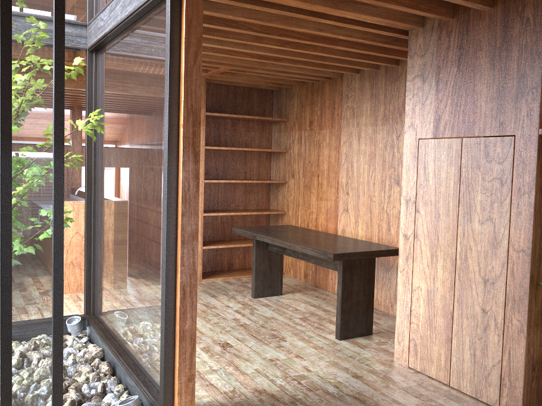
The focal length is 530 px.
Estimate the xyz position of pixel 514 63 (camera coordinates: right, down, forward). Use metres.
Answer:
(1.34, -0.77, 2.91)

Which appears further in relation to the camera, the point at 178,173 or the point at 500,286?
the point at 500,286

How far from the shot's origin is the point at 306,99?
6.11 meters

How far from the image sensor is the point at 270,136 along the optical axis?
22.2 feet

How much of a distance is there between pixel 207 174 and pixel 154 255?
129 inches

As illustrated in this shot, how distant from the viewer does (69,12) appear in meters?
4.33

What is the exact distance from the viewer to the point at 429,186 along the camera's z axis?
11.3 ft

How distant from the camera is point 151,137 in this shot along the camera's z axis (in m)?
3.17

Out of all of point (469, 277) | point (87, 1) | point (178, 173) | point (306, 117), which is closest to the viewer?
point (178, 173)

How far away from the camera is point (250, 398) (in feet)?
10.1

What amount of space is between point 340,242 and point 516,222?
5.82 feet

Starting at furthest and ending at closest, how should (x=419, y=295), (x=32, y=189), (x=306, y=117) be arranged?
(x=306, y=117) → (x=419, y=295) → (x=32, y=189)

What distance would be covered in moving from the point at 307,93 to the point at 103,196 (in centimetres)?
283

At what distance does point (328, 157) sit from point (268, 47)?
1.69 m

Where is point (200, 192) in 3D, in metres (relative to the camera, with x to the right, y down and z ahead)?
(-0.79, -0.12, 5.91)

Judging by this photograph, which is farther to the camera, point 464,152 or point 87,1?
point 87,1

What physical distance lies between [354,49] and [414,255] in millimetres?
1725

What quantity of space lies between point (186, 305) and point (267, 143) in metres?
4.20

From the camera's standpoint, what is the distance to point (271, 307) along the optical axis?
5.05m

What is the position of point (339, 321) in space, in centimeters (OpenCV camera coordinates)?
(53, 93, 414)

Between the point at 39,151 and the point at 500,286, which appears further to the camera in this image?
the point at 500,286

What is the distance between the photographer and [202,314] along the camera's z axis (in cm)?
472

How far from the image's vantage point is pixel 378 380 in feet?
11.2
